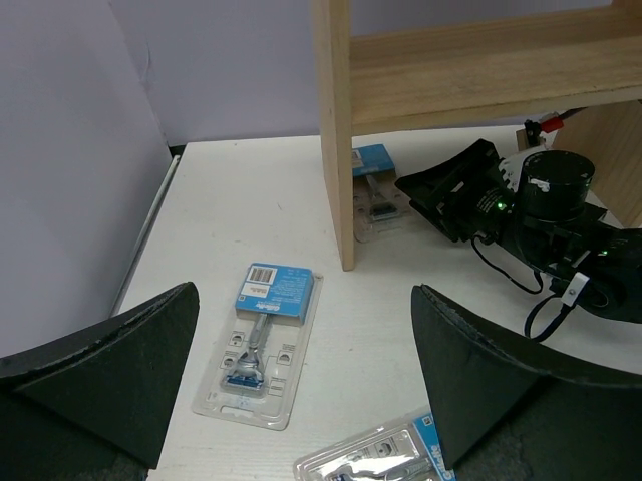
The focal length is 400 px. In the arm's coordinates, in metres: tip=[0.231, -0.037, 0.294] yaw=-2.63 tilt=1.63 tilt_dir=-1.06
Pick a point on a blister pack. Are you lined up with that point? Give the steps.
Blister pack: at (251, 380)
Spot straight below the gripper: (336, 474)
Gap right in the image ≈ -0.088 m
Gap up in the image ≈ 0.085 m
Image right, in the arm's axes = (cos(yaw), sin(yaw)) = (cos(-2.63), sin(-2.63)) = (-0.872, -0.490)
Image up, in the arm's axes = (-sin(yaw), cos(yaw)) = (0.490, -0.872)
Move = gap right × image right + gap up × image up = -0.088 × (-0.872, -0.490) + 0.085 × (0.490, -0.872) = (0.118, -0.031) m
Target = tip + move = (0.231, -0.037) + (0.118, -0.031) = (0.349, -0.068) m
Distance to move = √(0.118² + (-0.031)²) = 0.122 m
Lined up (within 0.02 m)? 0.122 ≥ 0.02, so no
